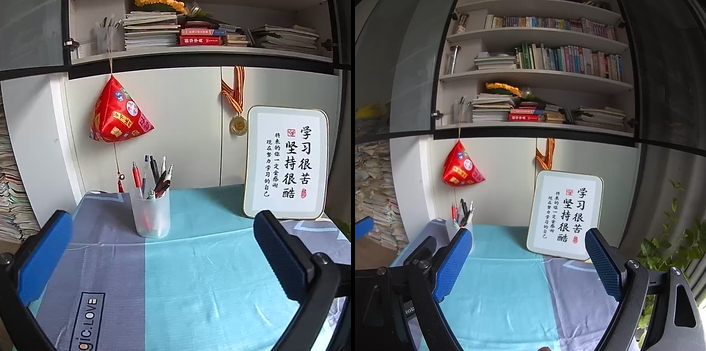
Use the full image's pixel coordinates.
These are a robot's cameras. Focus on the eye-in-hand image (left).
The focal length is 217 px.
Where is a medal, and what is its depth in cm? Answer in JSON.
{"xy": [238, 124], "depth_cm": 69.5}
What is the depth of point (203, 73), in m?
0.649
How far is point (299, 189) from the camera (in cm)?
39.3
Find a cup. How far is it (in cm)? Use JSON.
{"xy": [151, 215], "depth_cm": 37.1}
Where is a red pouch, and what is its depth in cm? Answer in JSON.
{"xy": [119, 117], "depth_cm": 56.7}
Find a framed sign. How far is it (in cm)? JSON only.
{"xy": [287, 163], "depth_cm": 40.7}
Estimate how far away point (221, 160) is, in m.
0.755
